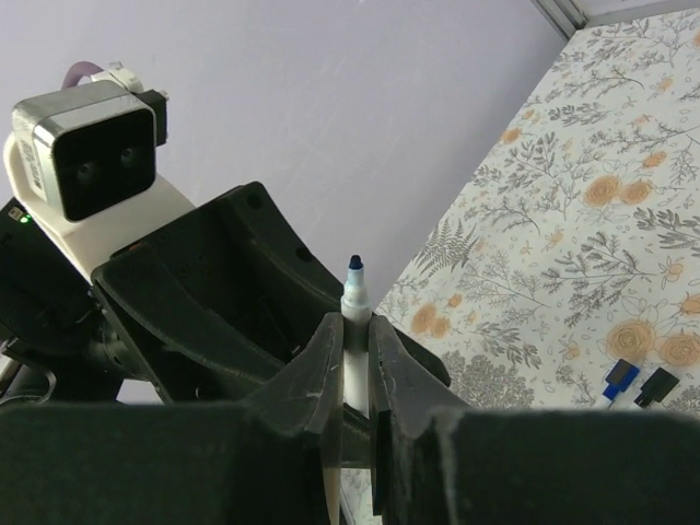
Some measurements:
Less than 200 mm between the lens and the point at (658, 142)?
no
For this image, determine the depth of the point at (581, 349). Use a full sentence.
The point at (581, 349) lies at roughly 421 mm from the camera.
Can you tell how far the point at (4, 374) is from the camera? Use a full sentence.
The depth at the point at (4, 374) is 303 mm.
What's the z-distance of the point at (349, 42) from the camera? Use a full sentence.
Looking through the camera, the point at (349, 42) is about 663 mm away.
